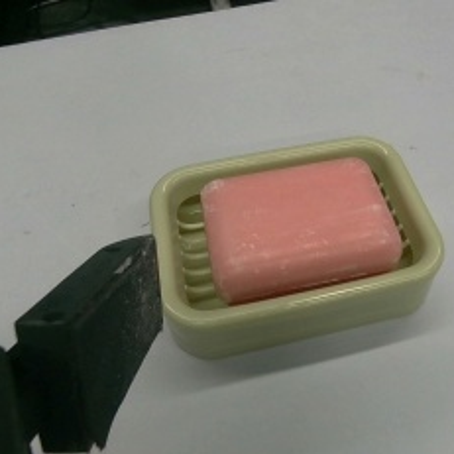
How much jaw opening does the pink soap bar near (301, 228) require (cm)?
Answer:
Best guess: 5.3 centimeters.
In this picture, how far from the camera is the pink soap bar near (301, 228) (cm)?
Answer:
The pink soap bar near (301, 228) sits about 17.0 centimeters away.
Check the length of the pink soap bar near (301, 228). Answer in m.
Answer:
It measures roughly 0.075 meters.
